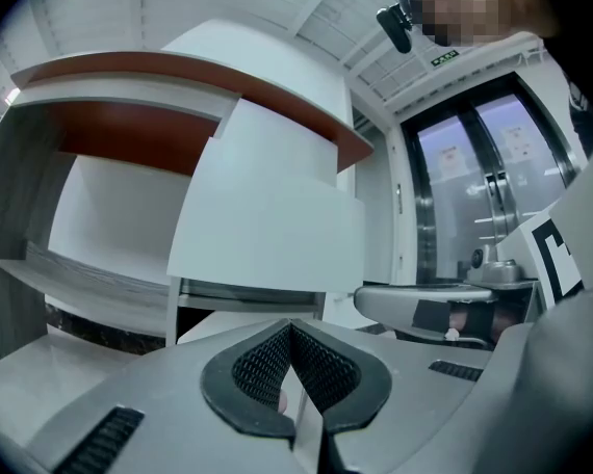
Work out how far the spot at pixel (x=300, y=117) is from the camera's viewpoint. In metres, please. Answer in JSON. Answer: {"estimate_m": 0.255}
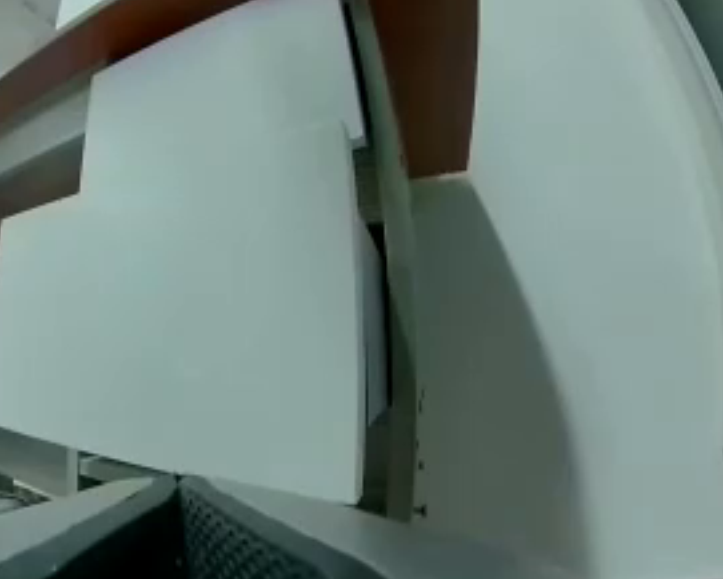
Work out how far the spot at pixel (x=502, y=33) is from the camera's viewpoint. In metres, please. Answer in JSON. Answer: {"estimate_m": 0.614}
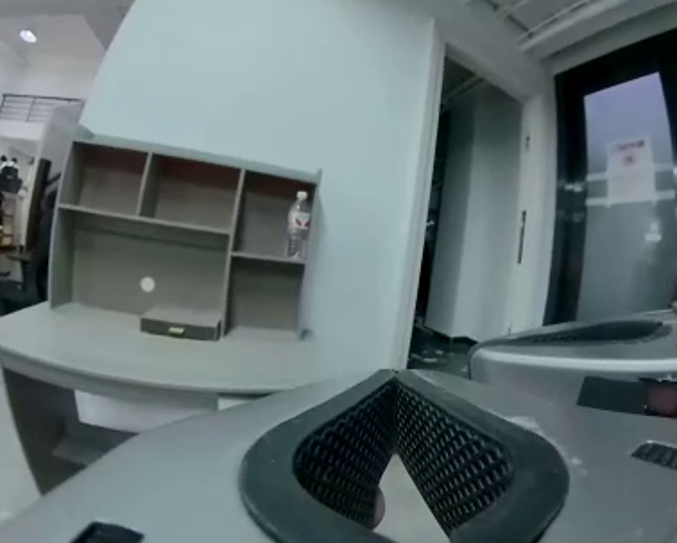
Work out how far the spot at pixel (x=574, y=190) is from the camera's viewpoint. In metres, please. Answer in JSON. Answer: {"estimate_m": 1.388}
